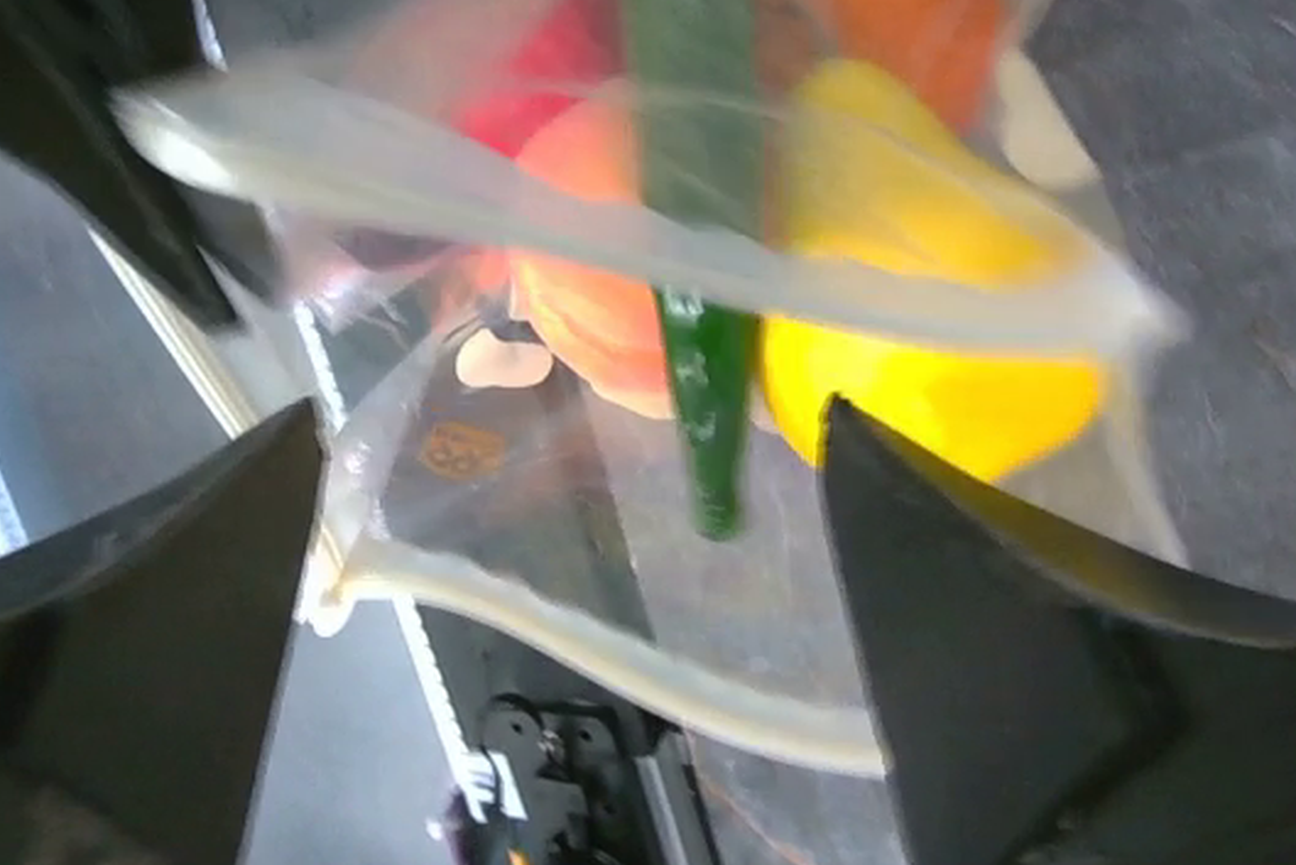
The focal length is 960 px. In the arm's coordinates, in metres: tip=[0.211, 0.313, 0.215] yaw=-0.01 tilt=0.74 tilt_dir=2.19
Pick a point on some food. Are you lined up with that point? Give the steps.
Food: at (988, 410)
Where the gripper would land if lowered vertically: (695, 334)
Gap right in the image ≈ 0.055 m
Gap up in the image ≈ -0.009 m
Image right, in the arm's axes = (cos(yaw), sin(yaw)) = (cos(-0.01), sin(-0.01)) = (1.000, -0.010)
Image up, in the arm's axes = (-sin(yaw), cos(yaw)) = (0.010, 1.000)
Move = gap right · image right + gap up · image up = 0.055 · (1.000, -0.010) + (-0.009) · (0.010, 1.000) = (0.055, -0.010) m
New position = tip + move = (0.211, 0.313) + (0.055, -0.010) = (0.266, 0.303) m
Distance to move = √(0.055² + (-0.010)²) = 0.056 m
Lined up (within 0.02 m)? 0.056 ≥ 0.02, so no
